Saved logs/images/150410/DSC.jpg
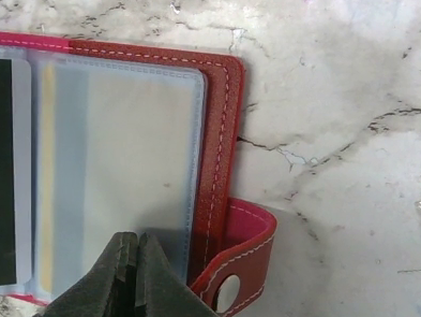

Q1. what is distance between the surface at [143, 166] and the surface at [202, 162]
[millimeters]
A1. 19 mm

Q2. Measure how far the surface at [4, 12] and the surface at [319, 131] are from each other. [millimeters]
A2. 114 mm

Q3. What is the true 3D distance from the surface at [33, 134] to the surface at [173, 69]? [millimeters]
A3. 56 mm

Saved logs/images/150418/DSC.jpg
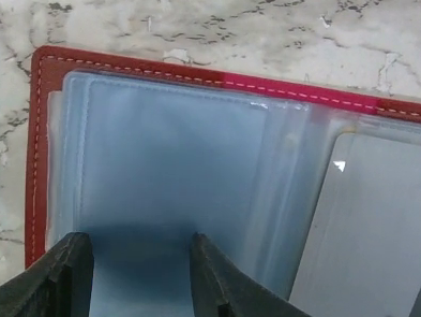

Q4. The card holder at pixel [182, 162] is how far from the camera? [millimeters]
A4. 145 mm

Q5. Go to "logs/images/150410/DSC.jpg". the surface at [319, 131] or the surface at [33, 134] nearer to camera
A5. The surface at [319, 131]

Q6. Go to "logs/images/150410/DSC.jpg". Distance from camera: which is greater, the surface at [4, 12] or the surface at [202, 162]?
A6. The surface at [4, 12]

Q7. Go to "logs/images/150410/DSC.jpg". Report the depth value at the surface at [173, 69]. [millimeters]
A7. 135 mm

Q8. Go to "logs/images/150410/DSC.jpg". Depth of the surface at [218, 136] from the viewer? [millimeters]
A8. 134 mm

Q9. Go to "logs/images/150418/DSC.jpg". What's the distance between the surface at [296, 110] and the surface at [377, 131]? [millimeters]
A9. 24 mm

